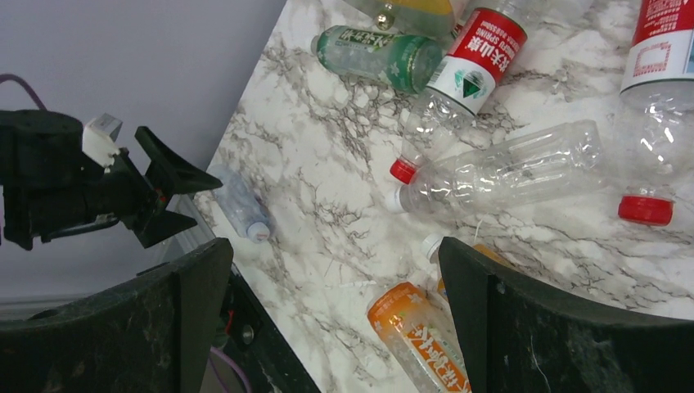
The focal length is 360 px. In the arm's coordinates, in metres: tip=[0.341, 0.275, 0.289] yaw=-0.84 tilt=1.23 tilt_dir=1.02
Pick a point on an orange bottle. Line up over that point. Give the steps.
Orange bottle: at (417, 336)
Going straight down, the gripper lands at: (506, 268)
Error right in the image ≈ -0.075 m
Error up in the image ≈ -0.063 m
Image right, in the arm's axes = (cos(yaw), sin(yaw)) = (cos(-0.84), sin(-0.84)) = (0.667, -0.745)
Image up, in the arm's axes = (-sin(yaw), cos(yaw)) = (0.745, 0.667)
Move = error right × image right + error up × image up = -0.075 × (0.667, -0.745) + (-0.063) × (0.745, 0.667) = (-0.097, 0.014) m
Goal = tip + move = (0.341, 0.275) + (-0.097, 0.014) = (0.244, 0.289) m
Length of the move = √((-0.097)² + 0.014²) = 0.098 m
Lined up before moving (within 0.02 m)? 0.098 ≥ 0.02, so no
